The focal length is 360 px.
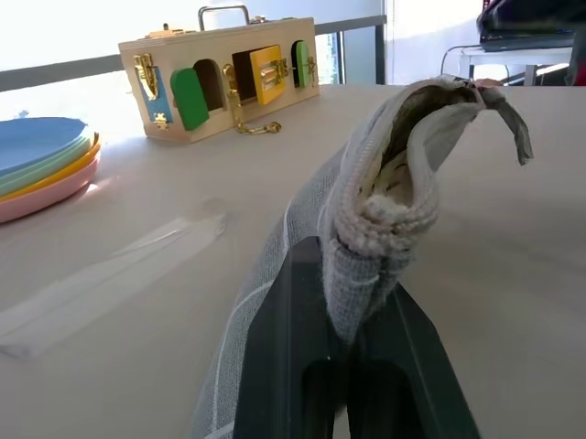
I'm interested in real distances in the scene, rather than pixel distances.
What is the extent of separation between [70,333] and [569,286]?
0.244 m

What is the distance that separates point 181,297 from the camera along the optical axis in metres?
0.198

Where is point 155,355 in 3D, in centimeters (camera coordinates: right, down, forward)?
(-6.3, 6.1, 16.3)

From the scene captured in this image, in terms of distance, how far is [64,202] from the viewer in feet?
1.141

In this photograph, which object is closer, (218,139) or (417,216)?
(417,216)

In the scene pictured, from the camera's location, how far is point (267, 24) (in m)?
0.536

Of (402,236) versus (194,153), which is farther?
(194,153)

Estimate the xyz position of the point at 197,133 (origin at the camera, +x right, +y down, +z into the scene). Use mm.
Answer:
(-127, -118, 480)

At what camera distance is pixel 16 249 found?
0.274 meters

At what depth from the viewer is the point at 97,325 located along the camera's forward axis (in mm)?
187

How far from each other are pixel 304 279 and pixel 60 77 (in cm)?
74.2

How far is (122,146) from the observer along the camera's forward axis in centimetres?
51.0

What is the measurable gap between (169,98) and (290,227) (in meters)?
0.400

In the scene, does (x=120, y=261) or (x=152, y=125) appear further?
(x=152, y=125)

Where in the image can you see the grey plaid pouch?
(385,197)

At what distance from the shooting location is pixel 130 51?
469 mm

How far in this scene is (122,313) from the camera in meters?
0.192

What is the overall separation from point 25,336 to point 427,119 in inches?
8.49
